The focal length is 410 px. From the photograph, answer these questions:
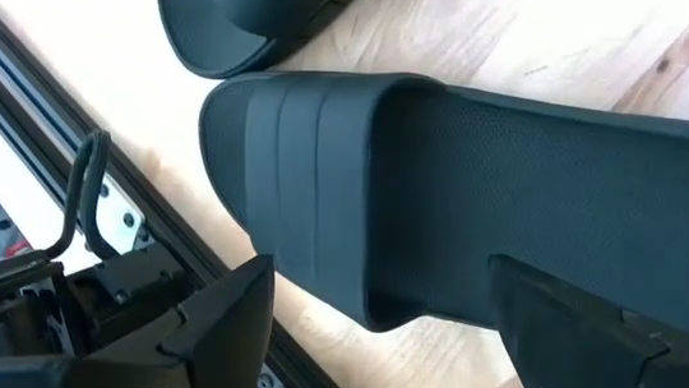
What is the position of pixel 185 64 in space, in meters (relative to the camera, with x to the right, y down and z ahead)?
(-0.078, -0.063, 0.201)

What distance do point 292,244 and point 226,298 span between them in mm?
78

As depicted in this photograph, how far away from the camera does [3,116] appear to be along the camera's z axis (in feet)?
1.12

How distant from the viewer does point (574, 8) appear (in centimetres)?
14.0

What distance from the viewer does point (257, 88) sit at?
0.16 meters

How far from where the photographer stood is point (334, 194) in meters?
0.13

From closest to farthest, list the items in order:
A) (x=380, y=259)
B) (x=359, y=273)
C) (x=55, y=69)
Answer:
(x=359, y=273) → (x=380, y=259) → (x=55, y=69)

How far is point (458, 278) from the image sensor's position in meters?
0.15

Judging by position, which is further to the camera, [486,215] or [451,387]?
[451,387]

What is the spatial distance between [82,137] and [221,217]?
0.13 m

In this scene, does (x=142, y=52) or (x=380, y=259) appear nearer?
(x=380, y=259)

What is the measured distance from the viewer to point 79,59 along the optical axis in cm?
29.7

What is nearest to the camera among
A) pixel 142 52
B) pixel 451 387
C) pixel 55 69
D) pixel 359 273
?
pixel 359 273

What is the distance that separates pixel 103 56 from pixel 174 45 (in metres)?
0.12

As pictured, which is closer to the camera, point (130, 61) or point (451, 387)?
point (451, 387)

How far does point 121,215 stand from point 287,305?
0.415 feet

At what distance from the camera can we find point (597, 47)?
139mm

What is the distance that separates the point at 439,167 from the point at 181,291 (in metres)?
0.18

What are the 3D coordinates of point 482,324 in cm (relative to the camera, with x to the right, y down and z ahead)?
(5.1, 4.8, 15.2)

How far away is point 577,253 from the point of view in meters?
0.13

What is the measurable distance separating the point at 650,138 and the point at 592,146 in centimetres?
1.4

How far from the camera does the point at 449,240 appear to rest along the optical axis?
0.15 meters

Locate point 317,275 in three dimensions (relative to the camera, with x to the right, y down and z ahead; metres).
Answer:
(-0.010, 0.029, 0.150)
